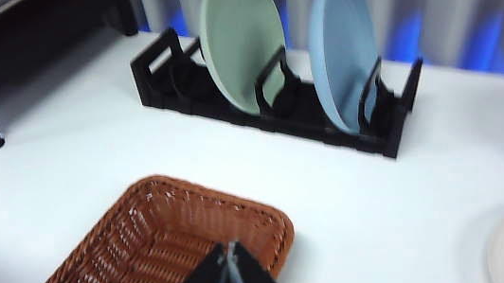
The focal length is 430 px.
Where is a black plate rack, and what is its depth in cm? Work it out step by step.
Position in the image: (181, 85)
Opposite edges: (262, 129), (279, 48)
Apparent span = sqrt((279 - 262)^2 + (129 - 48)^2) = 83 px
Real span: about 12.4 cm
Distance = focal length * real span / apparent span = 430 * 12.4 / 83 = 64.2 cm
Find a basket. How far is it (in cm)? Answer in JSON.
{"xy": [139, 253], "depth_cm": 48.0}
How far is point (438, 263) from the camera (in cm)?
44.6
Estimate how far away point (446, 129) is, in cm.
59.6
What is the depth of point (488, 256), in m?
0.419
